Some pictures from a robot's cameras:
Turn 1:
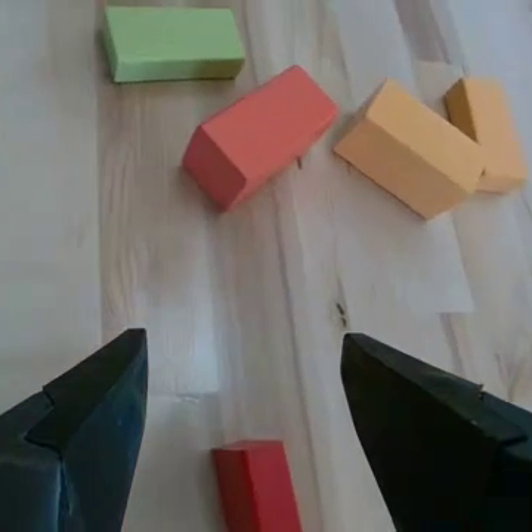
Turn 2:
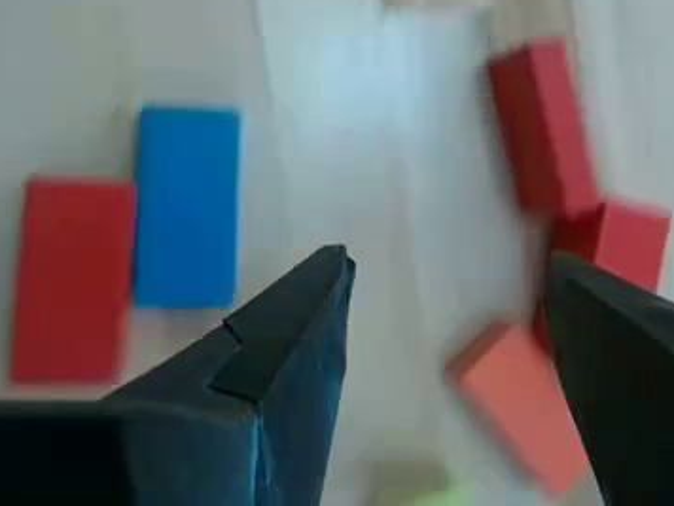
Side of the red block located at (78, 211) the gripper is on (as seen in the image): right
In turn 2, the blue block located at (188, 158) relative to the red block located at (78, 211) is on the right.
